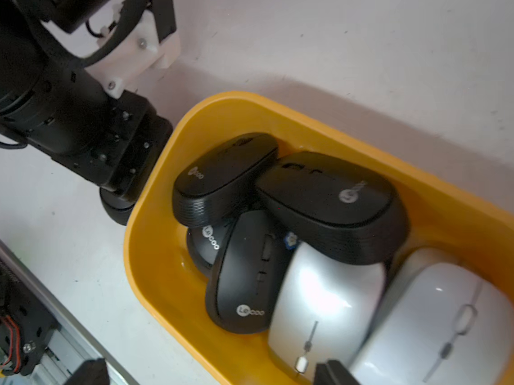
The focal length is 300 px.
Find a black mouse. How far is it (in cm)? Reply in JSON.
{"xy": [250, 266], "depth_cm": 21.6}
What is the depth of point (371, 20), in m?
0.254
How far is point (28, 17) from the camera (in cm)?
15.1
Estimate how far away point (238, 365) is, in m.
0.213
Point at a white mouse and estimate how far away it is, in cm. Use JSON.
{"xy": [430, 363], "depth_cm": 16.8}
